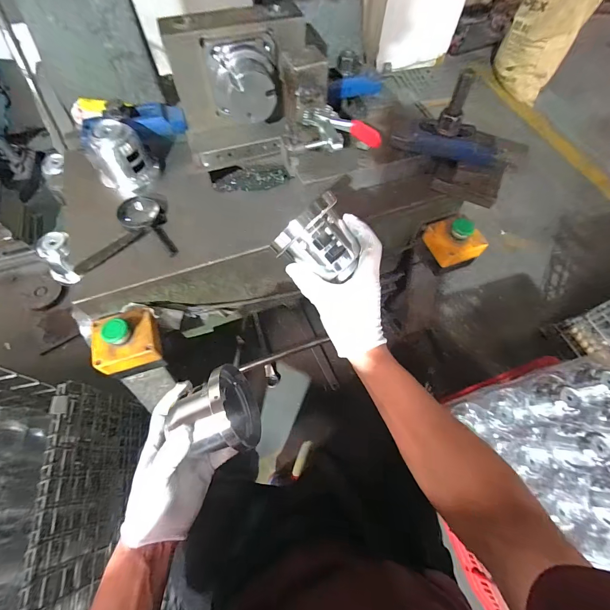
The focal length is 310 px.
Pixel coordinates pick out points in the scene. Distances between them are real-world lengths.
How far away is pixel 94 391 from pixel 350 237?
0.72 meters

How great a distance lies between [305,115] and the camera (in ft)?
1.41

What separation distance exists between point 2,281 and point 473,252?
5.650ft

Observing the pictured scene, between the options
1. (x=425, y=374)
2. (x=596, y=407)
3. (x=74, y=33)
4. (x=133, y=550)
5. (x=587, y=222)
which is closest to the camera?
(x=133, y=550)

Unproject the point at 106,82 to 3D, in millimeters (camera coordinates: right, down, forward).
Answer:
(-350, -392, 551)

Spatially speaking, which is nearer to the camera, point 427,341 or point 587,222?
point 427,341

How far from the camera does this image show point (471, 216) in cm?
169.7

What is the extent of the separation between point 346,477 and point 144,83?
760 mm

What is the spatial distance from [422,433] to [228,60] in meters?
0.54

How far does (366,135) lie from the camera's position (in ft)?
1.35

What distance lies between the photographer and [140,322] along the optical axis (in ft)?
1.45

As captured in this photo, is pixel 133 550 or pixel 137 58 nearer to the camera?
pixel 133 550

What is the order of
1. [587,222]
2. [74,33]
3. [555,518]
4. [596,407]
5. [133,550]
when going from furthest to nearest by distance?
[587,222] > [596,407] > [555,518] > [74,33] > [133,550]

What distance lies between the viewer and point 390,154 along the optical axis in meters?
0.48

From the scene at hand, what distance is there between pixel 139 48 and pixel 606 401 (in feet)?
3.91

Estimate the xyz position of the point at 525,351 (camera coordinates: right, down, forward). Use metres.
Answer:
(0.912, 0.191, 1.293)

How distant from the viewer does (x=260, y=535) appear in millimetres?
466

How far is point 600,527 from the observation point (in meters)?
0.65

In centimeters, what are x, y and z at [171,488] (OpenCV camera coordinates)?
(-13.1, 18.1, 30.8)

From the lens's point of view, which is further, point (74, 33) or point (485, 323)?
point (485, 323)

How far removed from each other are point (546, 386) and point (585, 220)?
118.9 cm

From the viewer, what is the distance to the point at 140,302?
462 mm

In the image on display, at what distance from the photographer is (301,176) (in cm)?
47.6
